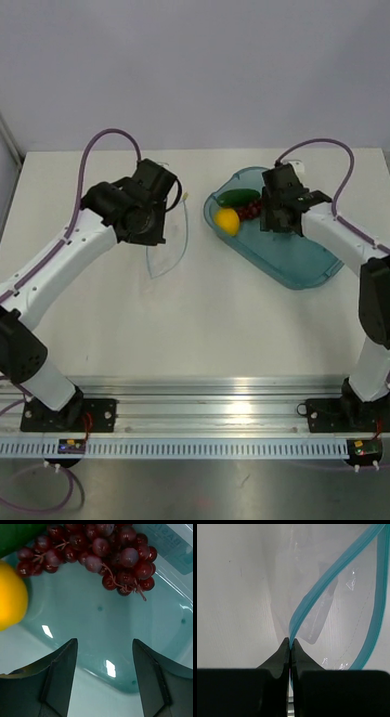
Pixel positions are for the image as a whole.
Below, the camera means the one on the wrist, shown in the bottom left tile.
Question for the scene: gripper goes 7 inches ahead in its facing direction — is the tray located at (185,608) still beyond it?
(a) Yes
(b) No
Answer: b
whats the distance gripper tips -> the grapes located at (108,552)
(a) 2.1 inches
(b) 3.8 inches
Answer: b
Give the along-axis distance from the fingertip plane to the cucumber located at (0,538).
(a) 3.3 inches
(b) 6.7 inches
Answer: a
